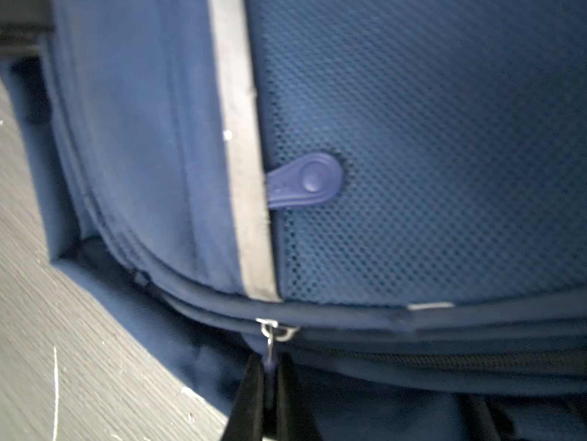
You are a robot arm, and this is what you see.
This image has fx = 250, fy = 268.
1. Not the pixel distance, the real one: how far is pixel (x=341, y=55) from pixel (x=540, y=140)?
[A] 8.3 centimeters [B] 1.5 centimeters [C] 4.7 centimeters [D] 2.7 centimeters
[C]
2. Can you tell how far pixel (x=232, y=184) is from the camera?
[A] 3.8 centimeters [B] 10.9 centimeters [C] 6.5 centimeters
[C]
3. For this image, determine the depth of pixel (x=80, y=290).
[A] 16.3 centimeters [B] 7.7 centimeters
[A]
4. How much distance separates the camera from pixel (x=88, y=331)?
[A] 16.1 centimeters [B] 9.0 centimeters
[A]
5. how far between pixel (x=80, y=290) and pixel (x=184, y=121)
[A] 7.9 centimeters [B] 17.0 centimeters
[B]
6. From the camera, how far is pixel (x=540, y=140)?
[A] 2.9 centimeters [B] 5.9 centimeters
[B]
